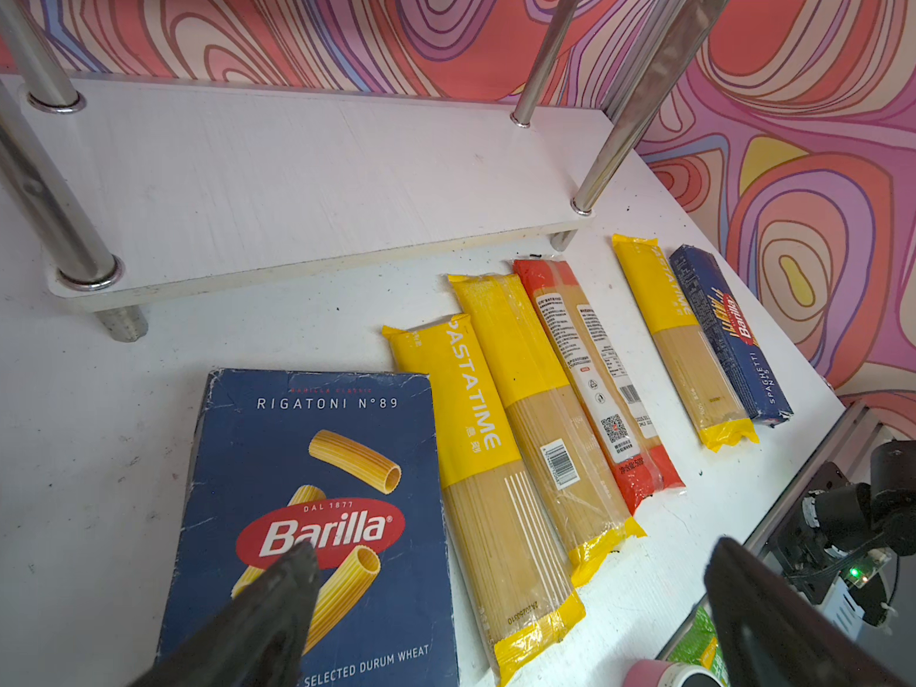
Does the end effector have to travel left to line up with the rigatoni box @ column 309, row 484? -> Yep
Report the depth value at the rigatoni box @ column 309, row 484. -> About 239 mm
